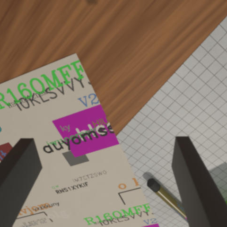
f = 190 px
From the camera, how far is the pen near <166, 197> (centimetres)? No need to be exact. Close to 20 centimetres.
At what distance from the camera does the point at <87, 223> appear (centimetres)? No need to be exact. 25 centimetres.
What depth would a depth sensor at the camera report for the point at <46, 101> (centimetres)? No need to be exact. 17 centimetres.
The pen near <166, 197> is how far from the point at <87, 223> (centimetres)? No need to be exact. Somewhere around 11 centimetres.
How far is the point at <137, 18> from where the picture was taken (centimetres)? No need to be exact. Roughly 13 centimetres.
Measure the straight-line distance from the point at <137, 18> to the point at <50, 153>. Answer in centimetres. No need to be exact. They're about 15 centimetres apart.
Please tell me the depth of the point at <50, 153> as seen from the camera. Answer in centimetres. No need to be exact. Depth: 19 centimetres.
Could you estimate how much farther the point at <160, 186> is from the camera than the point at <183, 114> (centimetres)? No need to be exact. Around 4 centimetres, I think.
